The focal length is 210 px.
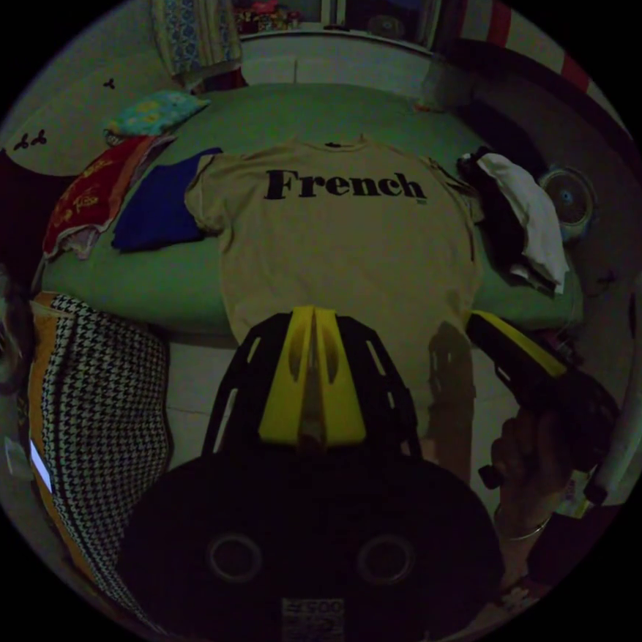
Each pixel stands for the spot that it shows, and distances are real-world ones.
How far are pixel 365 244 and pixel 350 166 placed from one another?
0.295 meters

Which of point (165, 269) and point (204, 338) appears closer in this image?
point (165, 269)

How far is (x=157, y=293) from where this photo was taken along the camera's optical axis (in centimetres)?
40.1

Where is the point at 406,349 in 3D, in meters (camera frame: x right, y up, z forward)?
(0.163, -0.054, 0.372)

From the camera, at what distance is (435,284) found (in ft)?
1.319

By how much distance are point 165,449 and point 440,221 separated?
1.346 m

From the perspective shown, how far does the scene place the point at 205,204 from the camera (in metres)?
0.407

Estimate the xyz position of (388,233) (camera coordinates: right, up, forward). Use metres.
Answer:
(0.156, 0.202, 0.439)

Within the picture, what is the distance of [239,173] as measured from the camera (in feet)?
1.476

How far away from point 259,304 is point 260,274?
0.212 ft

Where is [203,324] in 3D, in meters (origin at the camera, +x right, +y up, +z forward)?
(-0.290, -0.009, 0.463)

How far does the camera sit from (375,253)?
1.391 ft

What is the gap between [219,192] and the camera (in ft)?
1.392

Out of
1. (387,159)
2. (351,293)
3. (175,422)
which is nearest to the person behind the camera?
(351,293)

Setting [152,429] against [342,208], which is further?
[152,429]

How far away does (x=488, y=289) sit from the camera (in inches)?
16.10

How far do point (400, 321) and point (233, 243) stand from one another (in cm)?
39.4

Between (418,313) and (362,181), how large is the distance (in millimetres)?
390

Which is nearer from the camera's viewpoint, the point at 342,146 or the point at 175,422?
the point at 342,146

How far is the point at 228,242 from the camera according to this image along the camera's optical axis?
0.414 m

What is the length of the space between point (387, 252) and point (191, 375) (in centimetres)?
95.2

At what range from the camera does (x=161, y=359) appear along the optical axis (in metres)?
0.762

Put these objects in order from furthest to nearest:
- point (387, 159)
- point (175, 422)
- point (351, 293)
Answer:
point (175, 422) → point (387, 159) → point (351, 293)
